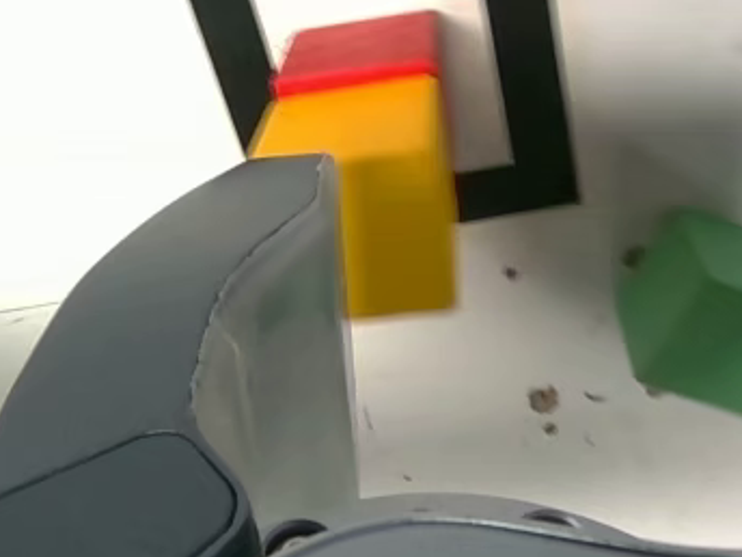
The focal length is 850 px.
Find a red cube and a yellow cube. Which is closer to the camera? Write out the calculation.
Red cube: at (356, 50), depth ≈ 21.2 cm
Yellow cube: at (380, 191), depth ≈ 16.8 cm
Compare the depths: 16.8 < 21.2
Closer: yellow cube
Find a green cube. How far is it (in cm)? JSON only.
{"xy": [725, 309], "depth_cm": 22.3}
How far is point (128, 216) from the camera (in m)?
0.28
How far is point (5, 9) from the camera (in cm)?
24.4
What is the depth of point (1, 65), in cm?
25.4
